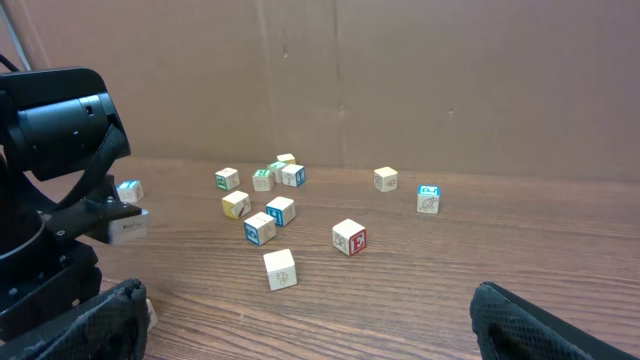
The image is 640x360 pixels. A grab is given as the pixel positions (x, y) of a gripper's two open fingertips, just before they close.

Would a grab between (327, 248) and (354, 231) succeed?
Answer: Yes

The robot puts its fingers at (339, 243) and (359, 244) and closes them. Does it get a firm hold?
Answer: No

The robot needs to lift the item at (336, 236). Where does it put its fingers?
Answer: [[326, 244], [372, 243]]

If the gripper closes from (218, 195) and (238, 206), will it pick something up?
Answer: No

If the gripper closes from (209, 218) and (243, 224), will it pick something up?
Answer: No

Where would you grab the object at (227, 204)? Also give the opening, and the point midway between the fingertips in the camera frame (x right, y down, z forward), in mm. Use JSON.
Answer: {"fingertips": [[221, 208], [255, 211]], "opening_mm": 63, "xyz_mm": [-126, 50, 516]}

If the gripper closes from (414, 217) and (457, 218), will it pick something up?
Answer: No

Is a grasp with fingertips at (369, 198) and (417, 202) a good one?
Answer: No

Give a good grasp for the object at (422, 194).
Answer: [[402, 202], [454, 207]]

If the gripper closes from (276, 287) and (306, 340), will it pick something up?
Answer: No

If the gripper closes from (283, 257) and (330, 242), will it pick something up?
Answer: No

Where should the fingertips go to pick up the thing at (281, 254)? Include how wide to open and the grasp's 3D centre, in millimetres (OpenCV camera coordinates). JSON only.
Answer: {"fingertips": [[258, 281], [303, 269]], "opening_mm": 52, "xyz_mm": [-41, 110, 370]}

